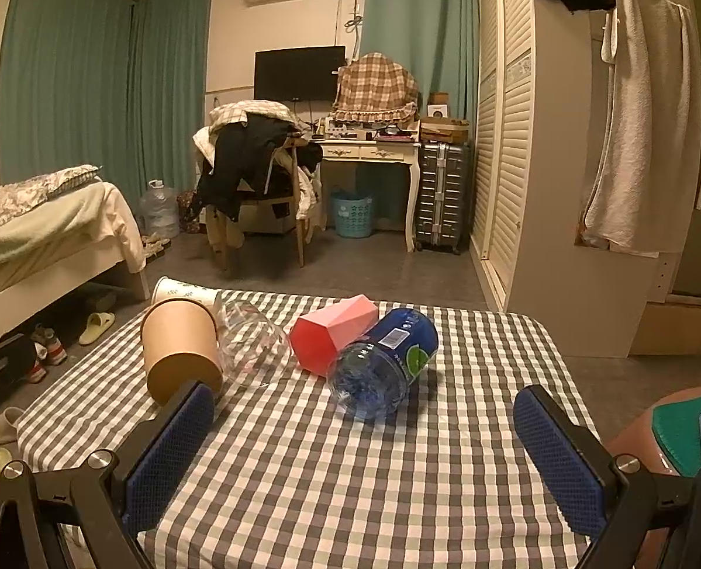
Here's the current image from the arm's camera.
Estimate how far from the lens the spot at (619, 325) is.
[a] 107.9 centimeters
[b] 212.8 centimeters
a
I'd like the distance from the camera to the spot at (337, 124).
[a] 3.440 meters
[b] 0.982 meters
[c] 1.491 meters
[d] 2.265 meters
d
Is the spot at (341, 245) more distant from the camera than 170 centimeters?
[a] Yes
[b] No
a
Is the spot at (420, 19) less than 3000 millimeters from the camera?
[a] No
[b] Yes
b
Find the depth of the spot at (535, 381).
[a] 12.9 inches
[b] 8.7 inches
a
